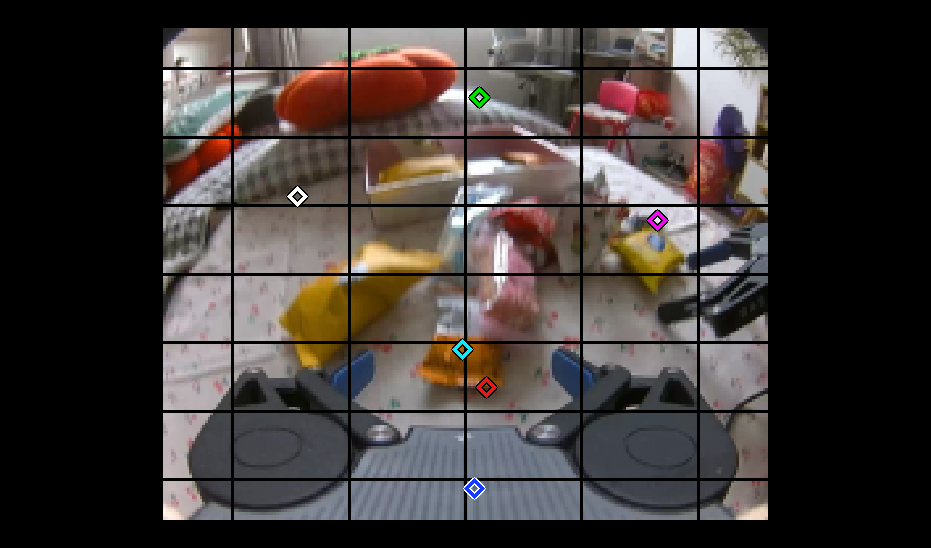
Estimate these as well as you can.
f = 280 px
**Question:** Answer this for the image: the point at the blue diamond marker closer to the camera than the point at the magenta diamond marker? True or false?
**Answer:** True.

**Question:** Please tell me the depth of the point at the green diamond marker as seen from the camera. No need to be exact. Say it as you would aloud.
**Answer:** Six hundred fourteen millimetres.

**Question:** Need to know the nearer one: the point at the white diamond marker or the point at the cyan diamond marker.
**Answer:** The point at the cyan diamond marker.

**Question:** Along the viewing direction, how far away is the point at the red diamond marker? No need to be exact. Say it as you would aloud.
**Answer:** One hundred sixty-four millimetres.

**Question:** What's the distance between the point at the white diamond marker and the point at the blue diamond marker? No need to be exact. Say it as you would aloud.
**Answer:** Four hundred fifty-one millimetres.

